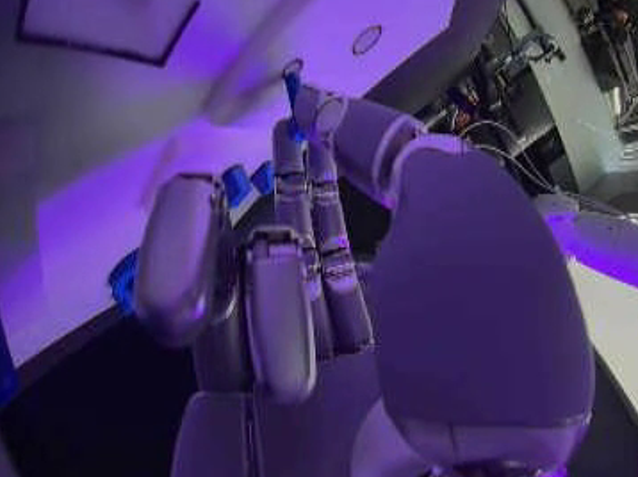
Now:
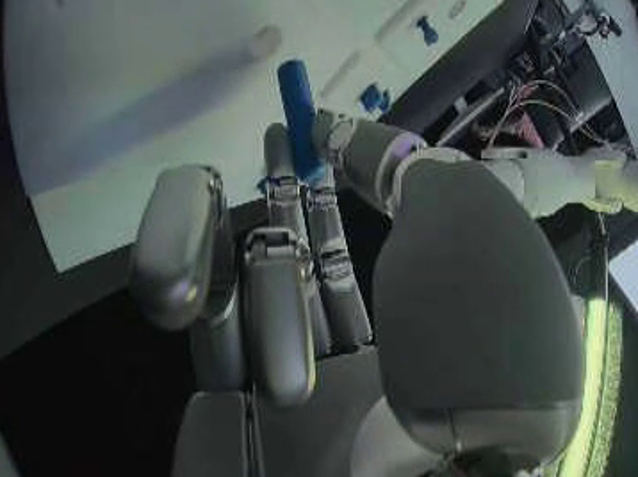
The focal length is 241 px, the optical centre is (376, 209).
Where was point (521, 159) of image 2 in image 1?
hidden
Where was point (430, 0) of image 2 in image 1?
[302, 35]
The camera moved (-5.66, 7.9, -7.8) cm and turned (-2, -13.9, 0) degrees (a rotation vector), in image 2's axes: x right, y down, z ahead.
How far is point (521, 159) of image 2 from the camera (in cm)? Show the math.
Same point in image 1: hidden, so can't triangulate
Depth by eye ≈ 37.5 cm
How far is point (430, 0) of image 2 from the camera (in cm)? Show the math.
Same point in image 1: (302, 35)
Lens distortion: too large to triangulate
Depth by eye ≈ 17.6 cm
